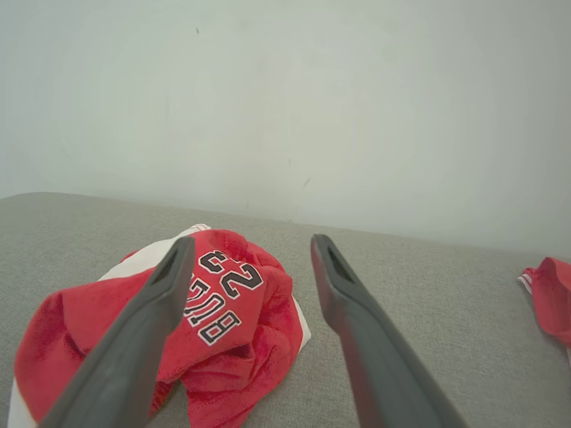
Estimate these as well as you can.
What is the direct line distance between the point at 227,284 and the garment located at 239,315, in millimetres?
19 mm
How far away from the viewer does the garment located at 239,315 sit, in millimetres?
159 mm
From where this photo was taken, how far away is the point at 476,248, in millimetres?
374 mm
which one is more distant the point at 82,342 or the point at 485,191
The point at 485,191
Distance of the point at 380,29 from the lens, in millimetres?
397 mm
